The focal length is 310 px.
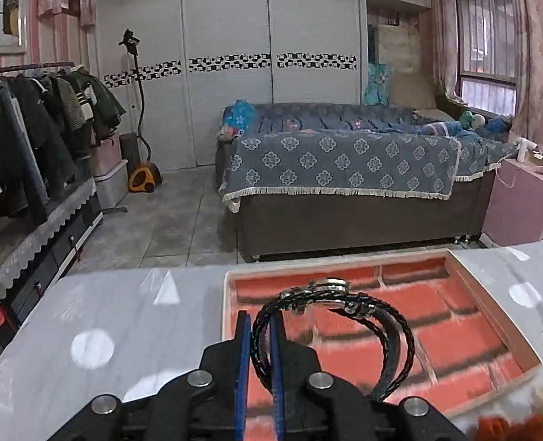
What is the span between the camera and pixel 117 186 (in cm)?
265.7

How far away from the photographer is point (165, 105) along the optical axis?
122.61 inches

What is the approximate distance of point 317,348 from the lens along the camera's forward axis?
0.307 metres

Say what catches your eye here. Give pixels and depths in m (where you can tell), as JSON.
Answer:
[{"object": "brick-print tray", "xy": [503, 321], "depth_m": 0.280}, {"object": "black braided bracelet", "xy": [338, 326]}, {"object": "tabletop", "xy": [110, 326], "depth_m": 0.331}]

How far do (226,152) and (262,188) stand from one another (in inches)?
44.21

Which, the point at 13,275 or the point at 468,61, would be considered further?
the point at 468,61

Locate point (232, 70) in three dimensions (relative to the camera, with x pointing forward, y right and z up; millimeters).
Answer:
(3059, -404, 1641)

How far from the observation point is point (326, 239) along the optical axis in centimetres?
171.9

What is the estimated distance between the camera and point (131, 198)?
277.0cm

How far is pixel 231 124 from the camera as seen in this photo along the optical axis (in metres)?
2.446

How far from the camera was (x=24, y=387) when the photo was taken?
22.3cm

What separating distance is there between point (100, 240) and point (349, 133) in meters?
1.873

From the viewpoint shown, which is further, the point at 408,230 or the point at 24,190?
the point at 408,230

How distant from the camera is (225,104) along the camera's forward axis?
3.218 m

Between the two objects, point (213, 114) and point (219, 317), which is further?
point (213, 114)

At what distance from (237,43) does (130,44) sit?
115.2 centimetres

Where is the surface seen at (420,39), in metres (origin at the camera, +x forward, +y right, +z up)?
(3.060, 1.877, 2.308)

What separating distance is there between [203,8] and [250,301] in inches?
133.73
